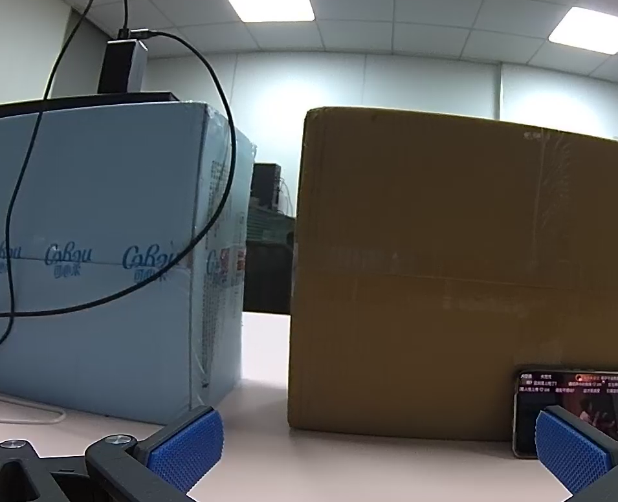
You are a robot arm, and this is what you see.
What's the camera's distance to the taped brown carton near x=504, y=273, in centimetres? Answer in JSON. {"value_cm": 34.8}
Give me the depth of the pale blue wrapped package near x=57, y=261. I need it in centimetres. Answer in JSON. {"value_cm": 39.6}
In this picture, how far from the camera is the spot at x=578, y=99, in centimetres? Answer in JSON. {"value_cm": 336.2}
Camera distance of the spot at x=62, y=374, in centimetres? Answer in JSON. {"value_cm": 39.5}
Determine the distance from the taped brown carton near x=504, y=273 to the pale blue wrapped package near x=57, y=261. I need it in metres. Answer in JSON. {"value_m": 0.378}
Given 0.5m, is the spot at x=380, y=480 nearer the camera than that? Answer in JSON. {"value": true}
